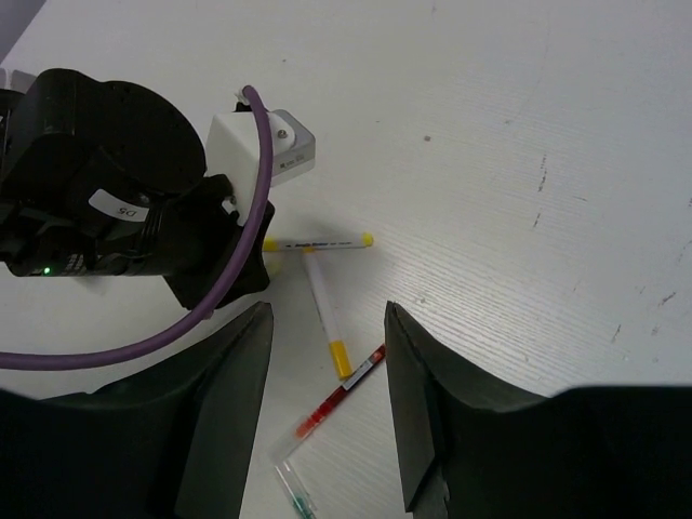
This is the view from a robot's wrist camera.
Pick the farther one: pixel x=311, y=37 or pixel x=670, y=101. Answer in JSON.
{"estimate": "pixel x=311, y=37"}
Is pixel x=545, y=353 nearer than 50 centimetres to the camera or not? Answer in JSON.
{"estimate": true}
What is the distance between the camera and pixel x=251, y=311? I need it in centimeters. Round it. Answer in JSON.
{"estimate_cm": 14}
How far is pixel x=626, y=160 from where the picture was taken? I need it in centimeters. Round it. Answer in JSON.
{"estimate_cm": 34}
